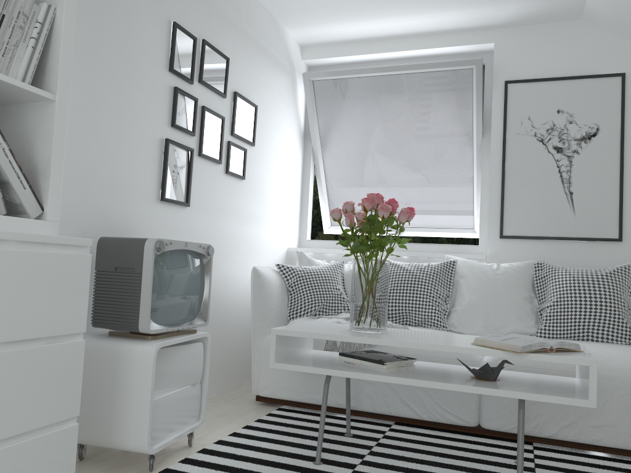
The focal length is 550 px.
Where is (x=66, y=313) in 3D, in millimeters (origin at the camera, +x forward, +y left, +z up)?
(1538, 700, -216)

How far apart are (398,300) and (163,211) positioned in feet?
4.88

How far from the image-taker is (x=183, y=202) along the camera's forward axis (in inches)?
110

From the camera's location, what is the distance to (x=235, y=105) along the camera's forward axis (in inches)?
128

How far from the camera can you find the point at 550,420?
8.17 feet

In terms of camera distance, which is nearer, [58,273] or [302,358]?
[58,273]

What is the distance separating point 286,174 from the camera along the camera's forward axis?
4047mm

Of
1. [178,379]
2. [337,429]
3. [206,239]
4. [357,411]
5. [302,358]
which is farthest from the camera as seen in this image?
[206,239]

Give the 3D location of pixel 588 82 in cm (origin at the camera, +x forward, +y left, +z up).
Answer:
(353, -176, 100)

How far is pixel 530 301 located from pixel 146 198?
215cm

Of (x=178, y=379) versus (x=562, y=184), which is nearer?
(x=178, y=379)

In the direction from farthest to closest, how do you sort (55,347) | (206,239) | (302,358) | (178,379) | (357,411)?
(206,239) → (357,411) → (302,358) → (178,379) → (55,347)

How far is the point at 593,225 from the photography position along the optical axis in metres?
3.45

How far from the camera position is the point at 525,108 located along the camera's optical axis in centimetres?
365

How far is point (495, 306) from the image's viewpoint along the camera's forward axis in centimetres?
308

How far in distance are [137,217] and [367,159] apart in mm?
2216

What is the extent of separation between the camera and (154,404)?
198 centimetres

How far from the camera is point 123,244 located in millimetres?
2020

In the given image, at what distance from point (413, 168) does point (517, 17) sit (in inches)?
48.4

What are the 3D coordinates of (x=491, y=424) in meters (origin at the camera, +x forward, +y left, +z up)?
(2.58, -0.83, -0.89)

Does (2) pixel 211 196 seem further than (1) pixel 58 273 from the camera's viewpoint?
Yes

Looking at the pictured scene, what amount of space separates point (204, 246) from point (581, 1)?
2.77 metres

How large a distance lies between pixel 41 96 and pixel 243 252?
1.94 m
